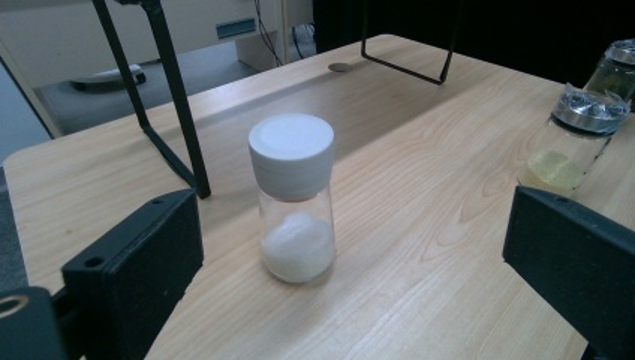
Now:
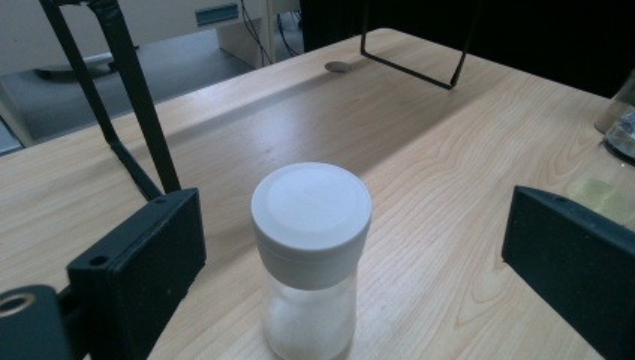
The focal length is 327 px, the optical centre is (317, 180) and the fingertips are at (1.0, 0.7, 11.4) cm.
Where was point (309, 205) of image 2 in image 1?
[287, 136]
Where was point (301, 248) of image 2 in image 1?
[284, 159]
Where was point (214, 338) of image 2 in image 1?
[223, 265]
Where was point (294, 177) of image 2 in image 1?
[281, 122]
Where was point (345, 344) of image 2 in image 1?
[326, 265]
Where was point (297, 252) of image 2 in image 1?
[281, 163]
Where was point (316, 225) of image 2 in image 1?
[291, 147]
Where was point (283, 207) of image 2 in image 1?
[272, 137]
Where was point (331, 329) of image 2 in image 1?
[312, 245]
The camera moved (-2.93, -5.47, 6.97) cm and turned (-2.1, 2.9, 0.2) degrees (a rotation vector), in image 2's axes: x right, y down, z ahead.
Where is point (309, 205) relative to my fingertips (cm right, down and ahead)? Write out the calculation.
In image 1: (287, 136)
Lens distortion: small
With the camera's turn undone = (287, 136) rotated by (2.1, -2.9, -0.2) degrees = (270, 124)
Shift in y = 124 - 205 = -81 px
Pixels from centre = 124 - 180 = -56 px
Depth = (focal length · move down - pixels from centre · move ahead) / shift = (327 · (-5.47) - (-56) · 6.97) / (-81) = (-1788.69 - (-390.32)) / (-81) = -1398.37 / (-81) = 17.3 cm
Right of the camera = (x - centre x) · depth / focal length = (309 - 317) · 17.3 / 327 = -0.4 cm
Down from the camera = (y - centre y) · depth / focal length = (205 - 180) · 17.3 / 327 = 1.3 cm
Offset = (right, down, depth) - fingertips = (-0.4, 1.3, 17.3) - (1.0, 0.7, 11.4) = (-1.4, 0.6, 5.9) cm
Between the fingers? no
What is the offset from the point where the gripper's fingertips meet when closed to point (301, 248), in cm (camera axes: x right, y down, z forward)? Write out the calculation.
In image 1: (284, 159)
Lens distortion: small
With the camera's turn undone = (284, 159) rotated by (2.1, -2.9, -0.2) degrees = (267, 147)
Shift in y = 147 - 248 = -101 px
Pixels from centre = 147 - 180 = -33 px
Depth = (focal length · move down - pixels from centre · move ahead) / shift = (327 · (-5.47) - (-33) · 6.97) / (-101) = (-1788.69 - (-230.01)) / (-101) = -1558.68 / (-101) = 15.4 cm
Right of the camera = (x - centre x) · depth / focal length = (301 - 317) · 15.4 / 327 = -0.8 cm
Down from the camera = (y - centre y) · depth / focal length = (248 - 180) · 15.4 / 327 = 3.2 cm
Offset = (right, down, depth) - fingertips = (-0.8, 3.2, 15.4) - (1.0, 0.7, 11.4) = (-1.8, 2.5, 4.0) cm
Between the fingers? no
